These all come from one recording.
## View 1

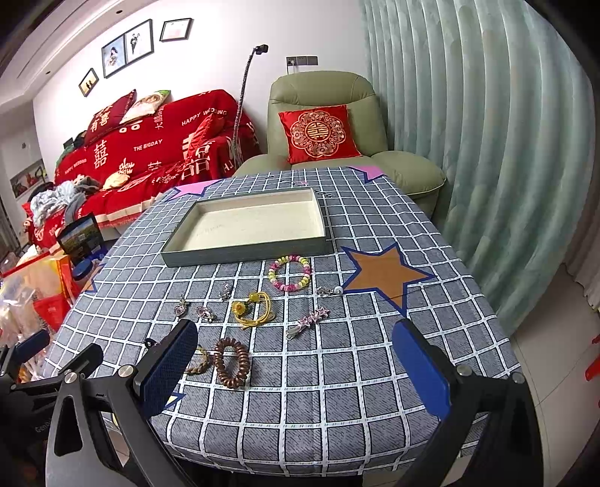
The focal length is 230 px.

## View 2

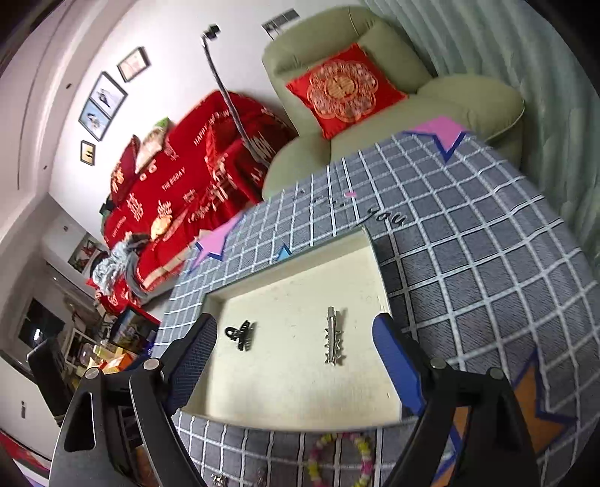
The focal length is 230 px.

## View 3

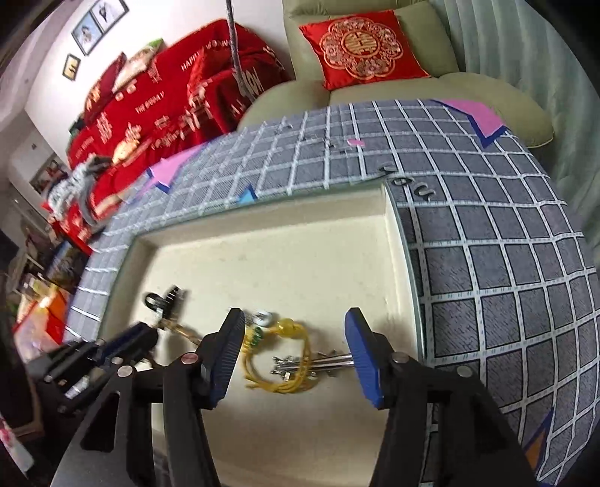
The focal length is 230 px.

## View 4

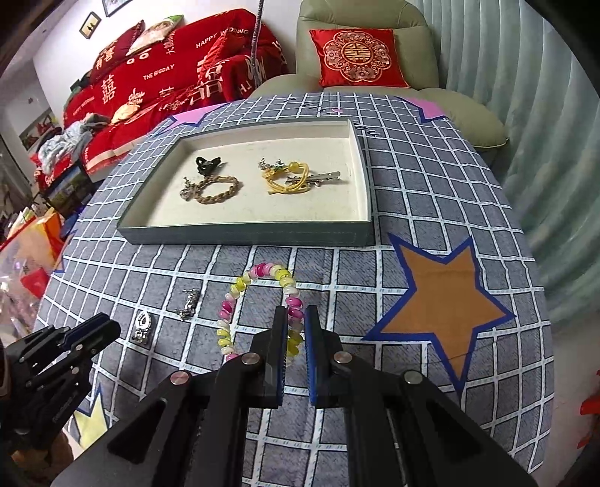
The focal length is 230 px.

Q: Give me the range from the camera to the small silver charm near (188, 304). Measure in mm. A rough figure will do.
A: 194
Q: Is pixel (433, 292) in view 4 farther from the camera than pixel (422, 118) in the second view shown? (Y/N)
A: N
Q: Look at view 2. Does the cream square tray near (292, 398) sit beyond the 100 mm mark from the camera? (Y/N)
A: Y
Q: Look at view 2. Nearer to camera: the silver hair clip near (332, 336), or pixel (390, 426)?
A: pixel (390, 426)
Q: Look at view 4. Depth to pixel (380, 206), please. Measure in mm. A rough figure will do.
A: 233
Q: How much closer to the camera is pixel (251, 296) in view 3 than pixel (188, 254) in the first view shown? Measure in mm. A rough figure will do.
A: 185
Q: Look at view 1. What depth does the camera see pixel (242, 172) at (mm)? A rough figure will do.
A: 960
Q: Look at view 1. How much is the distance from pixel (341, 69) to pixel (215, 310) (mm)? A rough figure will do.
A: 2074
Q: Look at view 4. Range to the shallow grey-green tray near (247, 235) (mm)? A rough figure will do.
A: 209
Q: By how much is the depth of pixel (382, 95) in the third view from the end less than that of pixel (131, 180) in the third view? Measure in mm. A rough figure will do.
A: 288
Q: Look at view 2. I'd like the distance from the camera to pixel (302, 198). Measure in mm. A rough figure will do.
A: 447
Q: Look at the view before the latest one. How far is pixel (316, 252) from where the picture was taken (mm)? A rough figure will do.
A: 182
